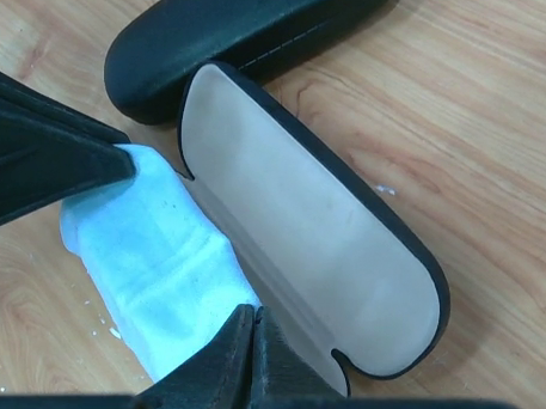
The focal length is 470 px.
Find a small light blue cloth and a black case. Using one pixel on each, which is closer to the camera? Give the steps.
Small light blue cloth: at (171, 282), depth: about 17.7 cm
Black case: at (258, 23), depth: about 21.3 cm
Compare the depths: 17.7 < 21.3
Answer: small light blue cloth
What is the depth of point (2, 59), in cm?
33.0
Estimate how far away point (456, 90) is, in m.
0.209
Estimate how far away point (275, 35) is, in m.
0.214
